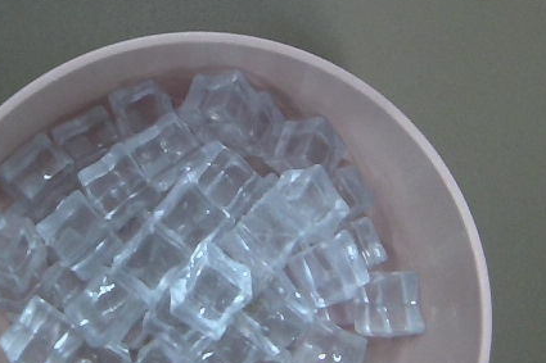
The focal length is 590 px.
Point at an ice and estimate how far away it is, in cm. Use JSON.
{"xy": [387, 305], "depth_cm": 24.2}
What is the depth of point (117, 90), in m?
0.236
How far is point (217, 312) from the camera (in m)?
0.222
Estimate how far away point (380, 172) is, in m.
0.237
